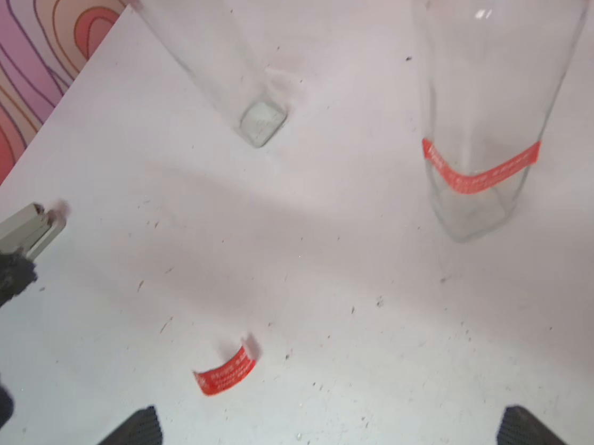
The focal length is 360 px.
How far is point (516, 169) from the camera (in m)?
0.206
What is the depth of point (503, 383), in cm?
25.1
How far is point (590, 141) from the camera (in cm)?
29.5
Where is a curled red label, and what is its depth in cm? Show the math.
Pixel: (219, 378)
Edge pixels: (200, 386), (251, 358)
Span in pixels = √((251 − 200)² + (386 − 358)²) = 58 px
True span ≈ 5.0 cm
Distance from the camera = focal length × true span ÷ span in pixels = 360 × 5.0 ÷ 58 = 31.0 cm
